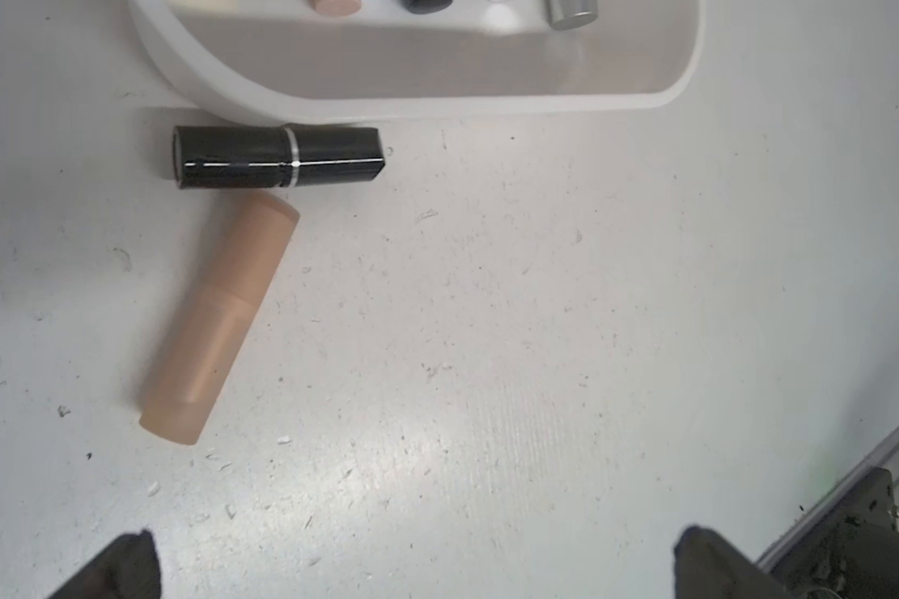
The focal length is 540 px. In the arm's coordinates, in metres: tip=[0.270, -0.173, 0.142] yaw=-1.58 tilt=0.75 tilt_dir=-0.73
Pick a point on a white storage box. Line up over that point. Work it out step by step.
White storage box: at (237, 36)
Going straight down, the gripper lands at: (220, 408)
Offset right in the image ≈ 0.006 m
Offset up in the image ≈ 0.131 m
Image right, in the arm's axes = (cos(yaw), sin(yaw)) = (cos(-1.58), sin(-1.58)) = (-0.009, -1.000)
Image up, in the arm's axes = (-sin(yaw), cos(yaw)) = (1.000, -0.009)
Move = offset right × image right + offset up × image up = 0.006 × (-0.009, -1.000) + 0.131 × (1.000, -0.009) = (0.131, -0.007) m
New position = tip + move = (0.270, -0.173) + (0.131, -0.007) = (0.401, -0.180) m
Distance to move = √(0.131² + (-0.007)²) = 0.131 m
Lined up to begin with (within 0.02 m)? 0.131 ≥ 0.02, so no
